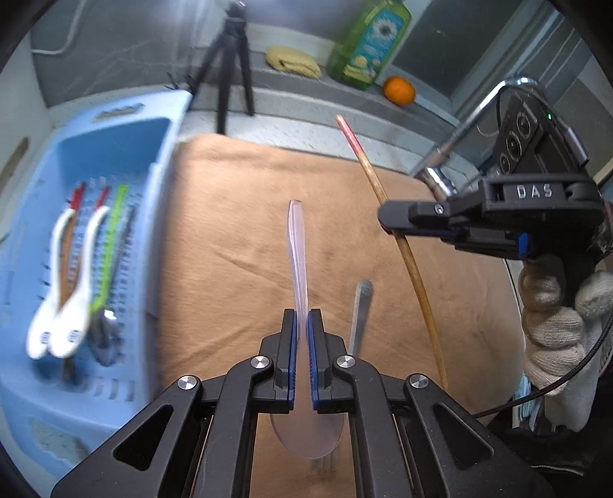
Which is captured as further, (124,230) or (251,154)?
(251,154)

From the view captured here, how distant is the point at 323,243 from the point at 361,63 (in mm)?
346

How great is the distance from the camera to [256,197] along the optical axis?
0.746ft

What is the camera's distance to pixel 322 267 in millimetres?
219

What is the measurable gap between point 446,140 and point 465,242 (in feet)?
0.885

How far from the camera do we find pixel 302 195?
0.815ft

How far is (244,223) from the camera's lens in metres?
0.210

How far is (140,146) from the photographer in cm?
19.4

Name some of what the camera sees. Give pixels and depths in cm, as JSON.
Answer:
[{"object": "cloth", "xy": [238, 238], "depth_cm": 20.2}, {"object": "fork", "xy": [360, 310], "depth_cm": 21.2}]

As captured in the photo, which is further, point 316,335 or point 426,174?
point 426,174

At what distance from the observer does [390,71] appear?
42.7 cm

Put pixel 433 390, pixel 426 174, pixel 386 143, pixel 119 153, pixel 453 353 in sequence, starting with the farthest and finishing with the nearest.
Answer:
pixel 386 143 → pixel 426 174 → pixel 453 353 → pixel 119 153 → pixel 433 390

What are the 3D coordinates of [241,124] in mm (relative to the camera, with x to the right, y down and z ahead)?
(-100, -215, 335)

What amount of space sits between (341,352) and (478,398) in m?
0.292

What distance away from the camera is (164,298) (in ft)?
0.535

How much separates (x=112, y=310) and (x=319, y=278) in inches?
7.81

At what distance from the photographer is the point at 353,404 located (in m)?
0.068

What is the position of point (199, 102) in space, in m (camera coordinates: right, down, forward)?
(-0.175, -0.258, 0.308)
